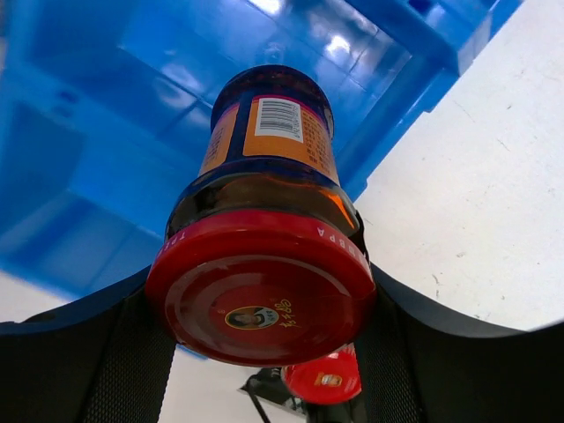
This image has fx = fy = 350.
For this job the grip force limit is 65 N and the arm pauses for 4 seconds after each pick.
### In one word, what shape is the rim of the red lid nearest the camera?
Round

### how about the dark bottle at column 269, row 132, is it farther than 30 cm from the camera
No.

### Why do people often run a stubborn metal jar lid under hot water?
Heat expands the lid, loosening it

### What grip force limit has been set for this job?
65 N

### Answer this for the image: pixel column 548, row 39 closer to the camera than pixel column 382, row 352?
No.

### If I'm looking through this camera, how far away is pixel column 382, row 44 (centimetres)? Round it.
I'd estimate 26 cm.

### Tell me by how much pixel column 517, row 40 is farther from the camera than pixel column 364, row 293. Use centimetres. Round it.
Looks like 17 cm.

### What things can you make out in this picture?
Red-lidded jars, blue plastic bin, black gripper fingers, pale surface

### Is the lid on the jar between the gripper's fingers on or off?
The lid is on the jar.

